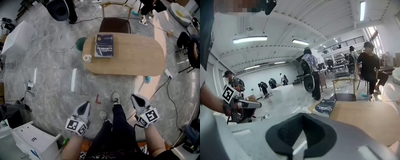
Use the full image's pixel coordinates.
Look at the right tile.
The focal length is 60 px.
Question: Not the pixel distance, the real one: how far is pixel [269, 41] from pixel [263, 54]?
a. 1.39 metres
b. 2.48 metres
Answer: a

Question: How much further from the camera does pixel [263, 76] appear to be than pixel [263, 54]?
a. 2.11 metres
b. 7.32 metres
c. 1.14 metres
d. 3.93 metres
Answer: c

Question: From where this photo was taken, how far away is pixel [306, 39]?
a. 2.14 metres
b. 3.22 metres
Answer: b

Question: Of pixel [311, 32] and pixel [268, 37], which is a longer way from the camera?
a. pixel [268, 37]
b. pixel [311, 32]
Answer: b

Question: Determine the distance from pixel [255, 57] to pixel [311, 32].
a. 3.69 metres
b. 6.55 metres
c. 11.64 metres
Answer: a

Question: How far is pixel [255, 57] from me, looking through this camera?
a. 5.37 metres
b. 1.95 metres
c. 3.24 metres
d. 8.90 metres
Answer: c

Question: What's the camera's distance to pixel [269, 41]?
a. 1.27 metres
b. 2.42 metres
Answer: b

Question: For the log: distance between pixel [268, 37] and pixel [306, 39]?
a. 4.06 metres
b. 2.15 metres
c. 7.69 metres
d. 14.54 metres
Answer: b

